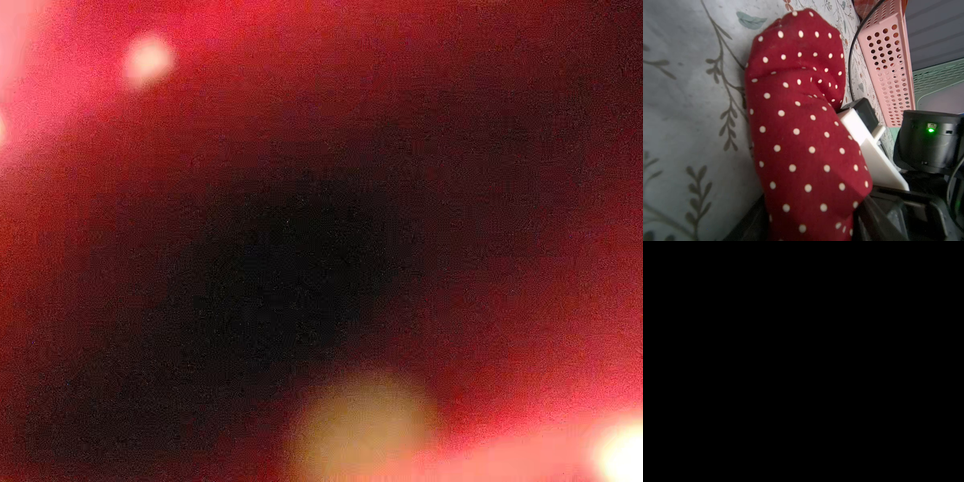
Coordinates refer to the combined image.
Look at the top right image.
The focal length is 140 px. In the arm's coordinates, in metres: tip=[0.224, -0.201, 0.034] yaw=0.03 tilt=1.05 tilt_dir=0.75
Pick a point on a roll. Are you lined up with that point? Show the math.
Roll: at (797, 104)
Going straight down, the gripper lands at: (786, 188)
Offset right in the picture ≈ -0.024 m, ignoring height (the point only appears right of the landing spot because of the viewpoint)
Offset up in the picture ≈ 0.056 m
Picture right, in the arm's axes = (cos(yaw), sin(yaw)) = (cos(0.03), sin(0.03)) = (1.000, 0.030)
Picture up, in the arm's axes = (-sin(yaw), cos(yaw)) = (-0.030, 1.000)
Move = offset right · picture right + offset up · picture up = -0.024 · (1.000, 0.030) + 0.056 · (-0.030, 1.000) = (-0.026, 0.055) m
Target = tip + move = (0.224, -0.201) + (-0.026, 0.055) = (0.198, -0.146) m
Length of the move = √((-0.026)² + 0.055²) = 0.061 m
Lined up (within 0.02 m)? 0.061 ≥ 0.02, so no
